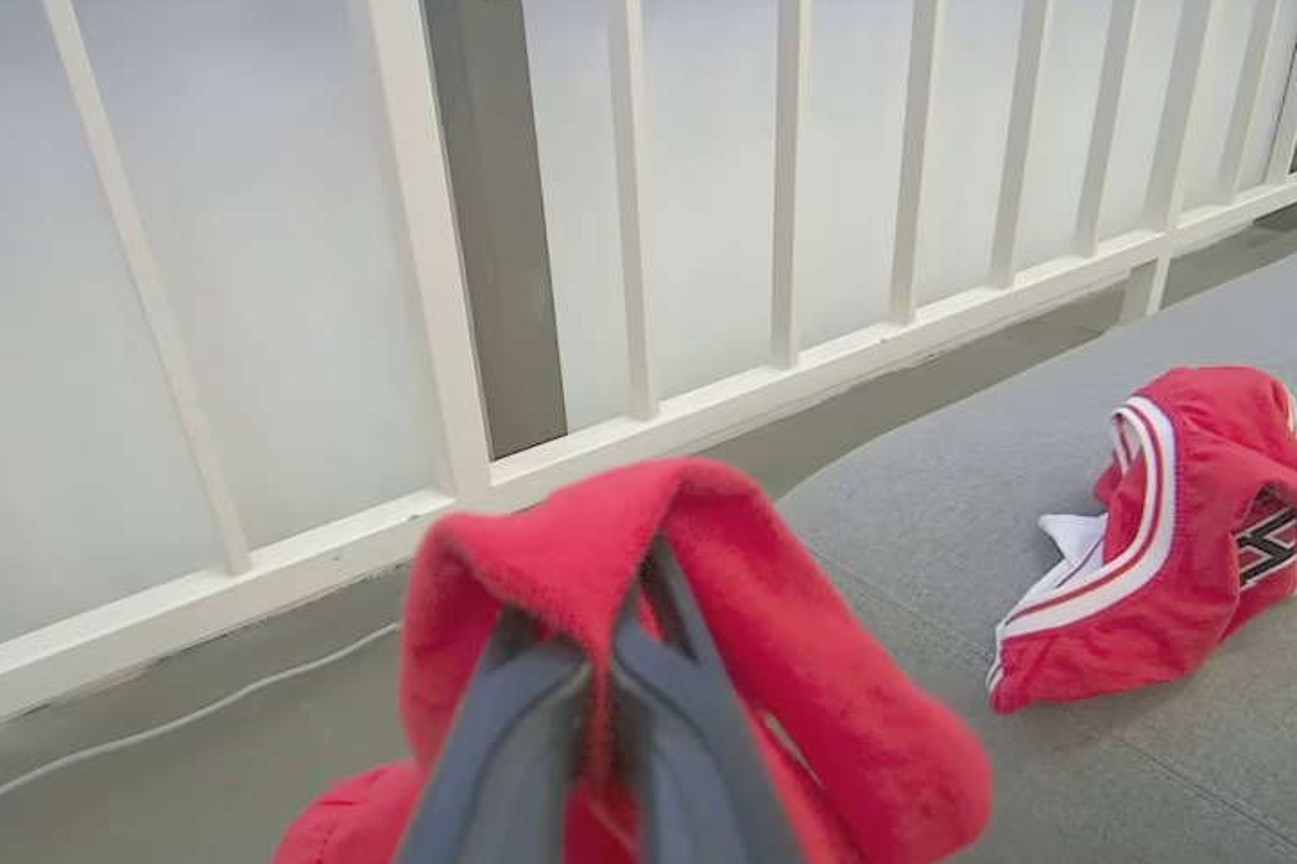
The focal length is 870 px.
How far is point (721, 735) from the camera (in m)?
0.07
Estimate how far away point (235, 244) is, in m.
0.83
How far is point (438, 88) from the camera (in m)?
0.89
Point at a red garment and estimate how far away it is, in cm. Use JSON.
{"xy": [1249, 506], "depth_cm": 40.2}
